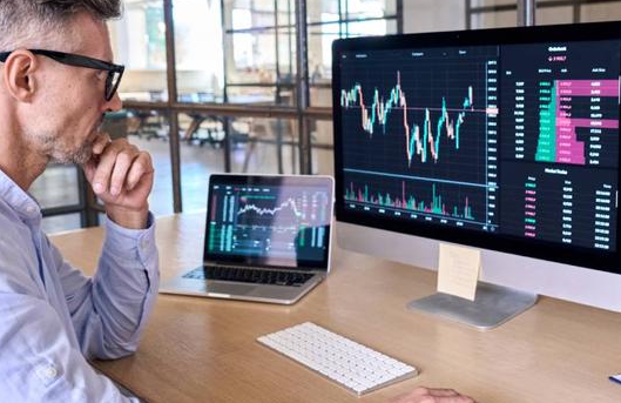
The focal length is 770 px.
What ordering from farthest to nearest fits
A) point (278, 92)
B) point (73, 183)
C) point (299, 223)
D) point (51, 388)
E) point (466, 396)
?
point (73, 183) → point (278, 92) → point (299, 223) → point (466, 396) → point (51, 388)

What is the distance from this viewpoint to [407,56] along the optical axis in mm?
1487

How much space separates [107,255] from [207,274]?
362 mm

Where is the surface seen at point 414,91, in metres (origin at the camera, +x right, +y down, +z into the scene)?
(0.20, -0.21, 1.48)

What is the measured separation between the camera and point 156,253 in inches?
56.9

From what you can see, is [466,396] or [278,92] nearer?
[466,396]

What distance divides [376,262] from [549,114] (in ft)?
2.20

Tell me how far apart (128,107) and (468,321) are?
8.13 feet

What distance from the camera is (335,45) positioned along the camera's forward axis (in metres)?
1.64

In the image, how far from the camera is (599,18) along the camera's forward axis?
2474 millimetres

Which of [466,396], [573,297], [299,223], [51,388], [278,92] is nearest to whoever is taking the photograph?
[51,388]

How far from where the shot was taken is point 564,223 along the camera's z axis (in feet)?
4.19

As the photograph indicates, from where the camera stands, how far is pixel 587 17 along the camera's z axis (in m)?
2.39

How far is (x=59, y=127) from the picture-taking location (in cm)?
106

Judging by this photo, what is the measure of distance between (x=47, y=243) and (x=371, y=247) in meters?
0.67

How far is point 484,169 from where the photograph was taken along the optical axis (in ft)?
4.56

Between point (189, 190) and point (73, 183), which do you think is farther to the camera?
point (73, 183)

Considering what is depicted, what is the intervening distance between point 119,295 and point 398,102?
64cm

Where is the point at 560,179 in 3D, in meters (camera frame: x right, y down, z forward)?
(0.41, -0.04, 1.27)

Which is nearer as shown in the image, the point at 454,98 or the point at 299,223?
the point at 454,98

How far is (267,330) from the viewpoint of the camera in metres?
1.42

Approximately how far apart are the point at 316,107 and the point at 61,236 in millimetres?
835

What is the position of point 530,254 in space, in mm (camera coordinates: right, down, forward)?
(378, 91, 1334)
